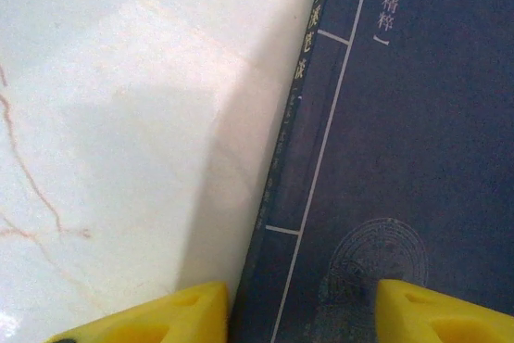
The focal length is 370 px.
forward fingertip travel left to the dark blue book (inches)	0.9
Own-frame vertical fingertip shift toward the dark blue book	up
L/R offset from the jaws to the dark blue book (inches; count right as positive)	1.4
